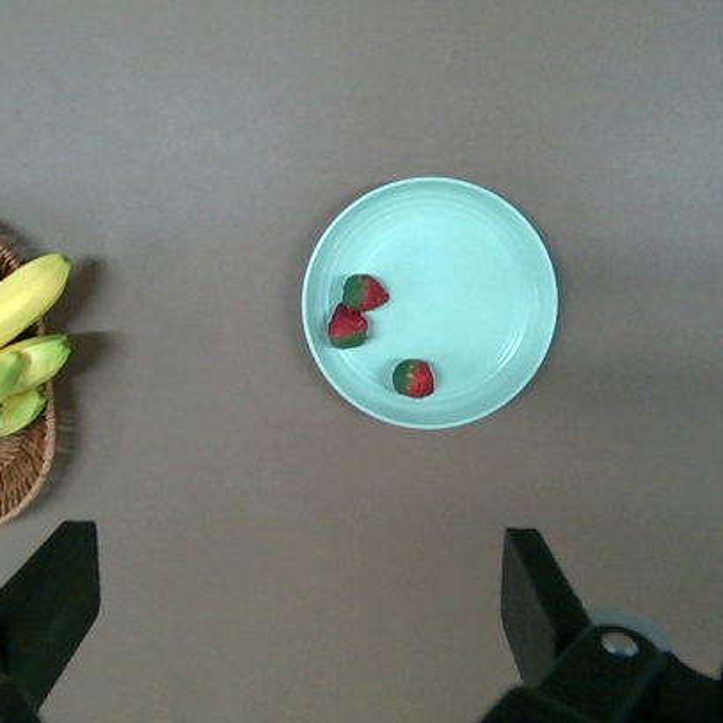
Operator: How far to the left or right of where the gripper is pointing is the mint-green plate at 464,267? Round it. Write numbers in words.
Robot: Eleven centimetres to the right.
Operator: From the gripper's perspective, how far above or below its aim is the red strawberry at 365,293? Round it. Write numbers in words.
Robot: Four centimetres up.
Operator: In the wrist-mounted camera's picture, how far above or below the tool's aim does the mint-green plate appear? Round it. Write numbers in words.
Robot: Six centimetres up.
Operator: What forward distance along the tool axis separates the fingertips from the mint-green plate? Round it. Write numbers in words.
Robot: Thirty-nine centimetres.
